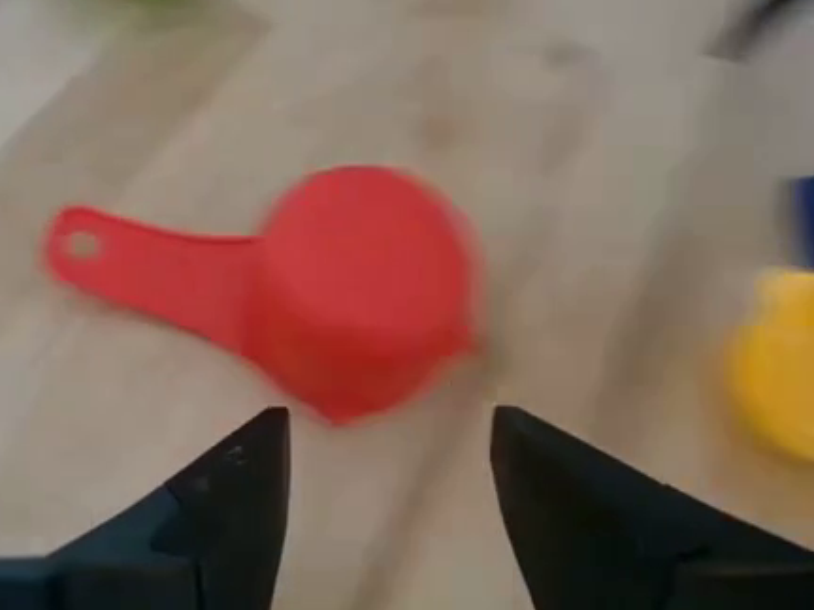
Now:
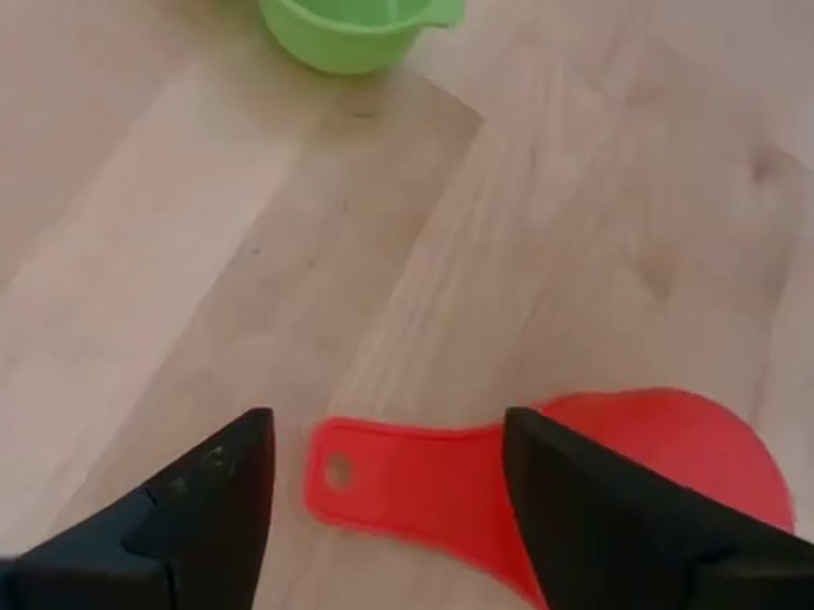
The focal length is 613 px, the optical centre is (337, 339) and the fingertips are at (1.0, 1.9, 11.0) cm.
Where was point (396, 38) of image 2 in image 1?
out of view
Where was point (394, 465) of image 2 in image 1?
[146, 256]
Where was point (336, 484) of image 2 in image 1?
[81, 257]
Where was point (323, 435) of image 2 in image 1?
[66, 217]
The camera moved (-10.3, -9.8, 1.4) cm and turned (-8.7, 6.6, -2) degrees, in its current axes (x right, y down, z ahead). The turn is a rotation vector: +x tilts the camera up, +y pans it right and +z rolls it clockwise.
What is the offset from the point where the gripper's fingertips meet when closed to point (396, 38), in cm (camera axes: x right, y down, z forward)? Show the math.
Same point in image 1: out of view, so can't triangulate
Depth by eye ≈ 18.9 cm
Right of the camera = (x - centre x) * depth / focal length = (396 - 337) * 18.9 / 613 = 1.8 cm
Down from the camera = (y - centre y) * depth / focal length = (38 - 339) * 18.9 / 613 = -9.3 cm
Offset = (right, down, depth) - fingertips = (1.8, -9.3, 18.9) - (1.0, 1.9, 11.0) = (0.8, -11.2, 7.9) cm
Is that point where the fingertips would close? no
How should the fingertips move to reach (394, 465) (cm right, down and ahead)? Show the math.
Same point in image 1: (146, 256)
Lens distortion: small
Without the rotation = (146, 256) rotated by (8.7, -6.6, 2) degrees = (62, 144)
Parallax in x = 62 - 394 = -332 px
Pixels from centre = 62 - 337 = -275 px
Depth = (focal length * move right - pixels from centre * move ahead) / parallax = (613 * (-10.3) - (-275) * 1.4) / (-332) = (-6313.9 - (-385)) / (-332) = -5928.9 / (-332) = 17.9 cm
Right of the camera = (x - centre x) * depth / focal length = (394 - 337) * 17.9 / 613 = 1.7 cm
Down from the camera = (y - centre y) * depth / focal length = (465 - 339) * 17.9 / 613 = 3.7 cm
Offset = (right, down, depth) - fingertips = (1.7, 3.7, 17.9) - (1.0, 1.9, 11.0) = (0.7, 1.8, 6.9) cm
Is that point where the fingertips would close? no
